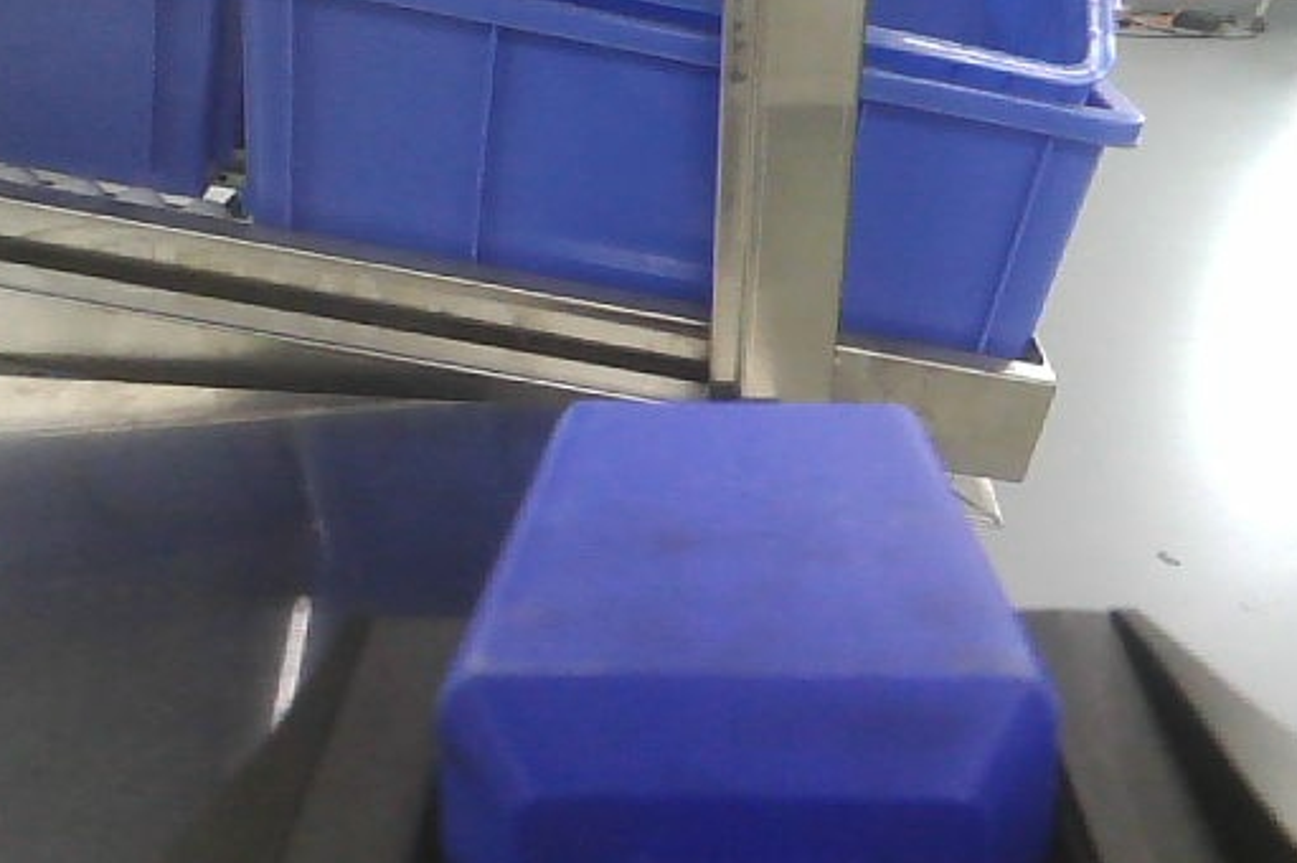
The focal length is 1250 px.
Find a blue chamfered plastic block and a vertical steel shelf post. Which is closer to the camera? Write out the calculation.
Blue chamfered plastic block: pixel (755, 630), depth ≈ 8.7 cm
Vertical steel shelf post: pixel (793, 95), depth ≈ 57.7 cm
Comparison: 8.7 < 57.7
Closer: blue chamfered plastic block
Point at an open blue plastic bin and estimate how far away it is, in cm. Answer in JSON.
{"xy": [516, 145], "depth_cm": 66.5}
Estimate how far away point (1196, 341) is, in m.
2.287
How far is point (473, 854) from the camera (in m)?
0.080
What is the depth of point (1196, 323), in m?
2.348
